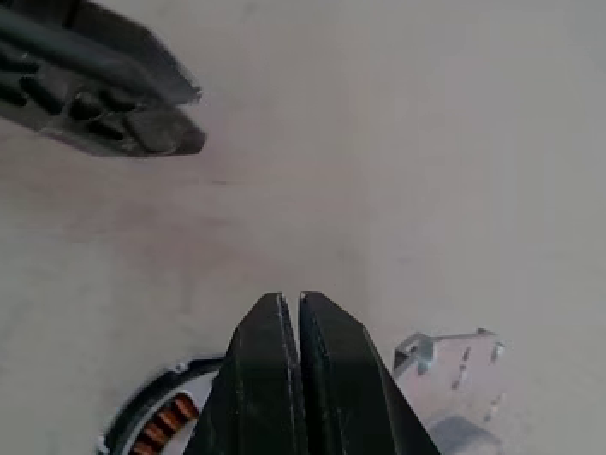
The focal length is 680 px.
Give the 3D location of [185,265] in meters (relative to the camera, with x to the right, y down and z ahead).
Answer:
(-0.044, 0.014, 0.249)

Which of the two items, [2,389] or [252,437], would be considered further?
[2,389]

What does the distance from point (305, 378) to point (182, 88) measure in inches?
5.65

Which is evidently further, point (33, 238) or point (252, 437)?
point (33, 238)

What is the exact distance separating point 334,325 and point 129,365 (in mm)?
148

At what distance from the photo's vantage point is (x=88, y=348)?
221 millimetres

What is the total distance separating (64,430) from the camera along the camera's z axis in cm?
20.1

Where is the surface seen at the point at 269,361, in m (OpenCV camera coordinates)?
(-0.004, 0.016, 0.080)

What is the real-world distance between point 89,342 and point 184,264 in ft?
0.15

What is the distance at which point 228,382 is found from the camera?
7.8 centimetres

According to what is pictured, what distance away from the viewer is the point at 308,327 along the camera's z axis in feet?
0.30

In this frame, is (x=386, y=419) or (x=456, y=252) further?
(x=456, y=252)

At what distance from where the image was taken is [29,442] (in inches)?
7.73

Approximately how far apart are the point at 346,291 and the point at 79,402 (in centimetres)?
10.5

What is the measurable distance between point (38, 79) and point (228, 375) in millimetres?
123

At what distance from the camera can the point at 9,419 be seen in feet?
0.65

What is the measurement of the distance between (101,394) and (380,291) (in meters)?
0.11

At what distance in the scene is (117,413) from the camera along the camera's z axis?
8.09 inches

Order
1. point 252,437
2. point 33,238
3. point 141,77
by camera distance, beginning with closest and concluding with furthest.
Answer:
1. point 252,437
2. point 141,77
3. point 33,238

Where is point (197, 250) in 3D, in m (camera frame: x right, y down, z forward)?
(-0.040, 0.009, 0.255)

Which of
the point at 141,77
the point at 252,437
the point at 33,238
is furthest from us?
the point at 33,238

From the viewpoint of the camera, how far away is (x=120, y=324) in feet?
0.75

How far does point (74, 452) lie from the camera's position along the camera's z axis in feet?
0.65
